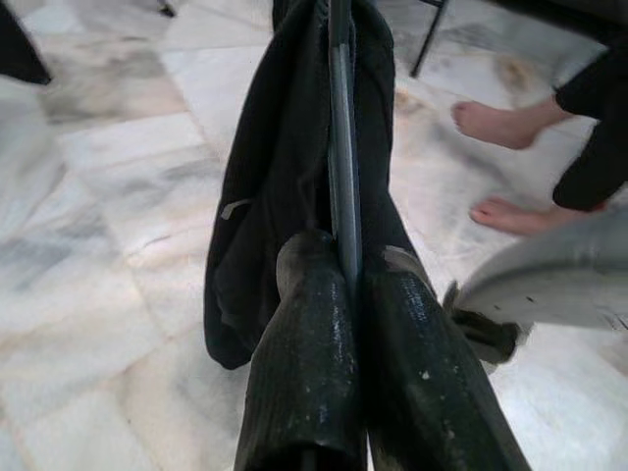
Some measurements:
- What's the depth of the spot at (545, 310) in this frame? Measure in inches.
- 14.7 inches
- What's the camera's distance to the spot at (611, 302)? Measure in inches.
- 12.3 inches
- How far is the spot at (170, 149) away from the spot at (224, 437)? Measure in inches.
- 25.9 inches
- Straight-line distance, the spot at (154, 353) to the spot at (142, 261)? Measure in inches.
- 7.8 inches
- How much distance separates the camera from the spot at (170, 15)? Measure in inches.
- 46.5 inches
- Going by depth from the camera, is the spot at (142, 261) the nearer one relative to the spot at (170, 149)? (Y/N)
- Y
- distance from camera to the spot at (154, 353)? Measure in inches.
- 30.1 inches
